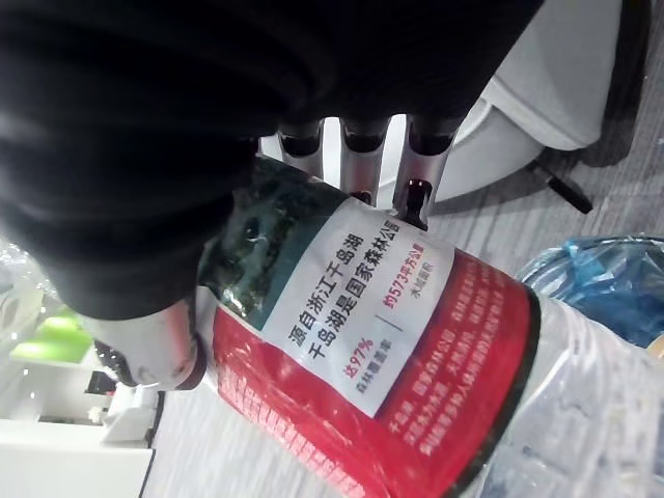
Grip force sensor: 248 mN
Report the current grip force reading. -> 248 mN
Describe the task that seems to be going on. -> A robotic hand seems to be grasping a plastic water bottle, perhaps to throw it away.
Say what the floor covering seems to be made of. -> It looks like grey wood or wood-effect laminate.
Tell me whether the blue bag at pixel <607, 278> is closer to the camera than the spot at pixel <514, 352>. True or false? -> false
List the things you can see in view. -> Robotic hand, labelled bottle, lined bin, grey floor, white object with a black part, bright green item
